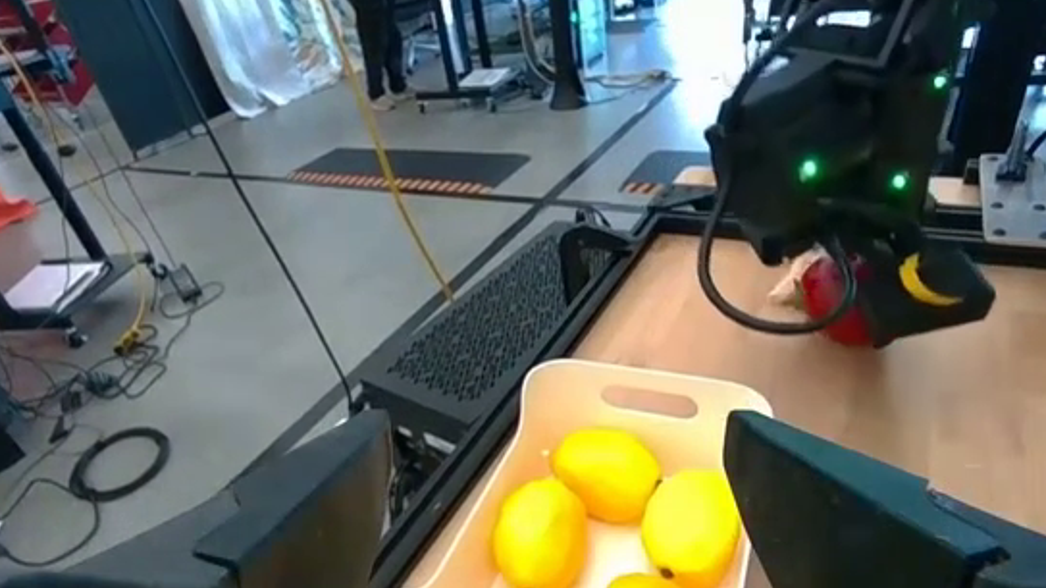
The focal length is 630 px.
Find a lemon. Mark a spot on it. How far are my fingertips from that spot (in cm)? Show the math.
Where the fingertips would meet: pixel (565, 449), depth ≈ 11.0 cm
Lemon: pixel (603, 461), depth ≈ 35.6 cm
Ahead = object depth - fingertip depth = 35.6 - 11.0 = 24.6 cm
Right of the fingertips ≈ 4.5 cm
Down from the fingertips ≈ 5.0 cm
Total distance = √(ahead² + right² + down²) = √(24.6² + 4.5² + 5.0²) = 25.5 cm
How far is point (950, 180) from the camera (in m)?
0.638
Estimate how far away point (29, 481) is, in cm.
181.5
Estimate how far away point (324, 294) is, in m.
2.463
